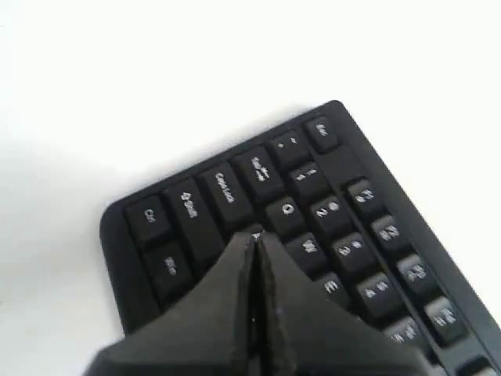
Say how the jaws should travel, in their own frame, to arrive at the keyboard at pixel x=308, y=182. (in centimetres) right: 2.7 cm, up: 0.6 cm and forward: 6.8 cm
